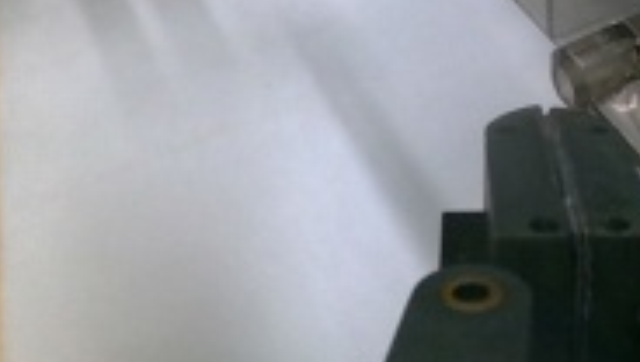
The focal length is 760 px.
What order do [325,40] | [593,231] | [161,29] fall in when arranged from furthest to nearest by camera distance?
[161,29] → [325,40] → [593,231]

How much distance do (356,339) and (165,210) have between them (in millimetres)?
69

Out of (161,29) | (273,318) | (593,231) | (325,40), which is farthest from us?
(161,29)

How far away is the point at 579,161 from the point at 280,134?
14.4 centimetres

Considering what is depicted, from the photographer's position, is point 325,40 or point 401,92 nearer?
point 401,92

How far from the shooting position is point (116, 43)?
0.270 meters

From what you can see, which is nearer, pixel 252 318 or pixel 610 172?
pixel 610 172

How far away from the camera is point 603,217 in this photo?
0.249ft

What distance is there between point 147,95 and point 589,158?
0.183 meters

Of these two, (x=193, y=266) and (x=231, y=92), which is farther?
(x=231, y=92)

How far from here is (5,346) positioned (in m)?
0.200

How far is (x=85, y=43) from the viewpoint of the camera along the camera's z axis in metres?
0.274

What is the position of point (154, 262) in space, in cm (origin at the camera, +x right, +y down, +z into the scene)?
(-4.0, 2.0, 20.6)

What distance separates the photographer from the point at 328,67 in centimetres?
24.1

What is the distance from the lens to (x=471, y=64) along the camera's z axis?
0.228m

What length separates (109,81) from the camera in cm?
25.8

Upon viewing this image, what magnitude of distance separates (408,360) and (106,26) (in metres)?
0.240

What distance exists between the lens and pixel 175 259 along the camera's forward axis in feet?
0.672

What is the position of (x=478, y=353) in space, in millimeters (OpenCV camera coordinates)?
(13, 14, 62)

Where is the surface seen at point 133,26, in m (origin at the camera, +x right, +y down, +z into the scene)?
(-0.062, -0.054, 0.276)

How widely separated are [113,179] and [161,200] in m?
0.018

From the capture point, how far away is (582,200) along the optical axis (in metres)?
0.080
